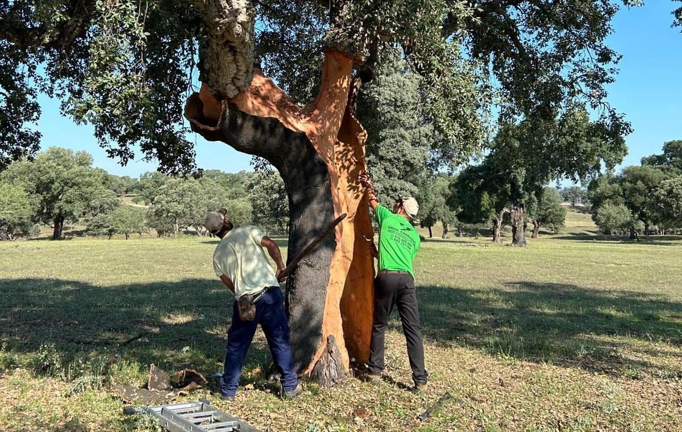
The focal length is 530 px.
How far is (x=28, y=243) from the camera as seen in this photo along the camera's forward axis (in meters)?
45.8

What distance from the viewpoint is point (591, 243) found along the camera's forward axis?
55125 mm

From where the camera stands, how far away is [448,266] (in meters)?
25.3

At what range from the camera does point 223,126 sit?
20.1 ft

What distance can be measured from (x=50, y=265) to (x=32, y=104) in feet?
57.5

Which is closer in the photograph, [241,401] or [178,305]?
[241,401]

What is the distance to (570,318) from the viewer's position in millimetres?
11742

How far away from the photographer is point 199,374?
623 centimetres

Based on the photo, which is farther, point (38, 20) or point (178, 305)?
point (178, 305)

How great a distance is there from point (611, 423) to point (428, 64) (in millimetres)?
4659

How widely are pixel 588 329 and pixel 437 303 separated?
3.92m

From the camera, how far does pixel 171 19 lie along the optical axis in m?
7.27

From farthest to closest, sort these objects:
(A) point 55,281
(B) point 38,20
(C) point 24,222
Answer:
(C) point 24,222, (A) point 55,281, (B) point 38,20

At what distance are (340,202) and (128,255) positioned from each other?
89.8ft

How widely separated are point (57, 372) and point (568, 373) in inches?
261

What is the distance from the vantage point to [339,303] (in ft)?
22.3

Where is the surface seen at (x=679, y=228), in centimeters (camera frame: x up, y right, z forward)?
(-151, 4096, 6375)

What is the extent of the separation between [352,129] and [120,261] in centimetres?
2235

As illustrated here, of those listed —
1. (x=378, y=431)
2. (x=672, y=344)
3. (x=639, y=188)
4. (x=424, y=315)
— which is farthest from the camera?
(x=639, y=188)

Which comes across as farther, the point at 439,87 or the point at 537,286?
the point at 537,286

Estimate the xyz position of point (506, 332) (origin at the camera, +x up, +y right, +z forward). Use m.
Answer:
(-2.21, 3.13, 9.98)

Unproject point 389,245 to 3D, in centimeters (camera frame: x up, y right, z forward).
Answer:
(-36, 59, 649)

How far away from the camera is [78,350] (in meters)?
8.05
